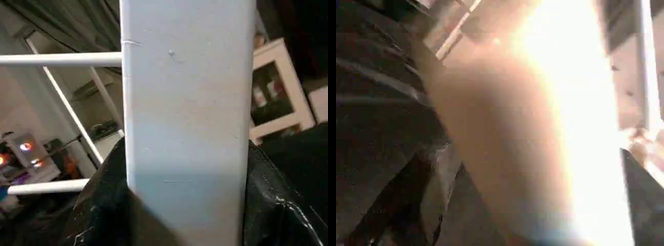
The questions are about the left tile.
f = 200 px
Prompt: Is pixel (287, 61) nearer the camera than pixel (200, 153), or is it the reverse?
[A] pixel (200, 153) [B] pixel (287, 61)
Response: A

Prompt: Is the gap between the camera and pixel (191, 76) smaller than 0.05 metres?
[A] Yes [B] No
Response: B

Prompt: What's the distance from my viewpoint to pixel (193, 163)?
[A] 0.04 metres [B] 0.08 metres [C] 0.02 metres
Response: B

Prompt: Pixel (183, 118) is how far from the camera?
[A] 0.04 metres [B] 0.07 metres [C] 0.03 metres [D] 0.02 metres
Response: B

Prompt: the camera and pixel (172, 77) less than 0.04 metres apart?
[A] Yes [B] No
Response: B

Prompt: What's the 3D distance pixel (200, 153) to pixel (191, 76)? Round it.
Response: 0.03 metres

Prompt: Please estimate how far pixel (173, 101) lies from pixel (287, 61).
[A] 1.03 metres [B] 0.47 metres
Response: A

